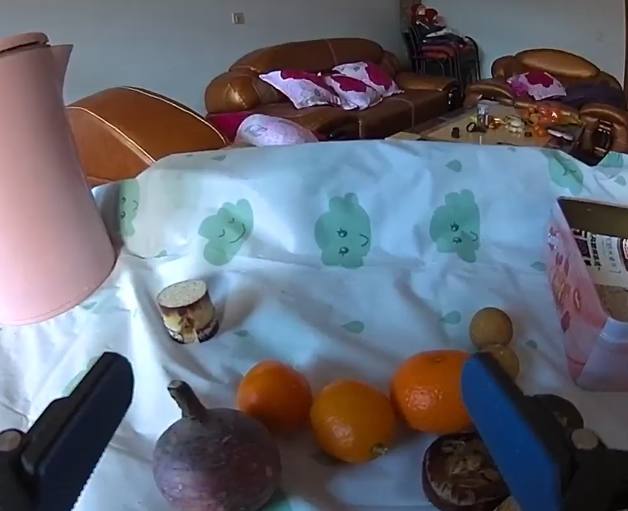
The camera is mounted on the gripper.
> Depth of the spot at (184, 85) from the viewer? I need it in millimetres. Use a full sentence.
Looking through the camera, the spot at (184, 85) is about 2334 mm away.
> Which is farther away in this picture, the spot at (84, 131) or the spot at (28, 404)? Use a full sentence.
Checking the spot at (84, 131) against the spot at (28, 404), the farther from the camera turns out to be the spot at (84, 131).
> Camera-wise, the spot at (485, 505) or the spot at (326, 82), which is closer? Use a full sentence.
The spot at (485, 505) and the spot at (326, 82) differ in depth, and the closer of them is the spot at (485, 505).
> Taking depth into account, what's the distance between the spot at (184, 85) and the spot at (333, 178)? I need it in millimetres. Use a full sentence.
The vector from the spot at (184, 85) to the spot at (333, 178) has a length of 2432 mm.
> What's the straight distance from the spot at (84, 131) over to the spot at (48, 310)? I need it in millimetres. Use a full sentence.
A string stretched from the spot at (84, 131) to the spot at (48, 310) would measure 1125 mm.
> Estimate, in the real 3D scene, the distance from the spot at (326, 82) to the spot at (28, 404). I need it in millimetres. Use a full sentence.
The actual distance between the spot at (326, 82) and the spot at (28, 404) is close to 2625 mm.
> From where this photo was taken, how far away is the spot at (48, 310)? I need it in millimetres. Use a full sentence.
The picture puts the spot at (48, 310) at a depth of 256 mm.
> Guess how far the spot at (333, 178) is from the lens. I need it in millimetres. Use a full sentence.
From the viewpoint of this photo, the spot at (333, 178) is 321 mm away.
